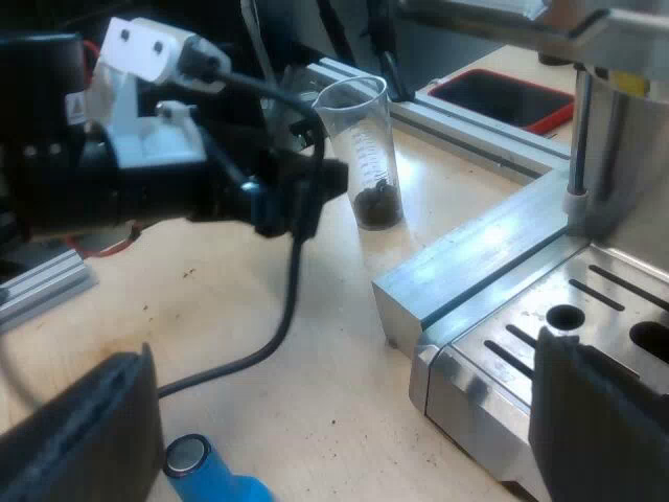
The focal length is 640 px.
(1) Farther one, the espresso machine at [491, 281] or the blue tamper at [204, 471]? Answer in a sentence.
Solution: As for the espresso machine at [491, 281] and the blue tamper at [204, 471], the farther away is the espresso machine.
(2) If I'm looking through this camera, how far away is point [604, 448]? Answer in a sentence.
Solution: Measured from the camera, point [604, 448] is 3.4 inches away.
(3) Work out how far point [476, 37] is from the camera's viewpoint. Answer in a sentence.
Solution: From the viewpoint of this photo, point [476, 37] is 8.1 inches away.
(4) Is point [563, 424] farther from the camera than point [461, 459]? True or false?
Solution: false
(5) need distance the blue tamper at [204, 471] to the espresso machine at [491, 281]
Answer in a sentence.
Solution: The actual distance between the blue tamper at [204, 471] and the espresso machine at [491, 281] is close to 7.5 inches.
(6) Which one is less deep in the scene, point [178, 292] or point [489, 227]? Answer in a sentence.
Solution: Of point [178, 292] and point [489, 227], the shallower in depth is point [489, 227].
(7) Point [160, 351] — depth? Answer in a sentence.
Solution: From the lens, point [160, 351] is about 18.3 inches away.
